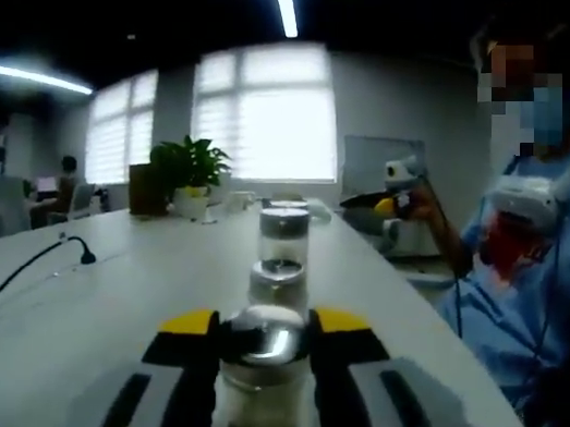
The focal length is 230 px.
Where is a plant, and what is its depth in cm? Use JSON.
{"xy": [190, 163], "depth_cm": 95.0}
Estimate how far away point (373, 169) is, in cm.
201.1
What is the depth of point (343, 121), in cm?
228.0
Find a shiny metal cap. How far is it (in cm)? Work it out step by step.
Position in the image: (279, 223)
Edge pixels: (261, 223), (308, 223)
Apparent span = 308 - 261 = 47 px
Real span ≈ 5.1 cm
Depth = focal length * real span / apparent span = 230 * 5.1 / 47 = 25.0 cm
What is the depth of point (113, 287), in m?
0.28
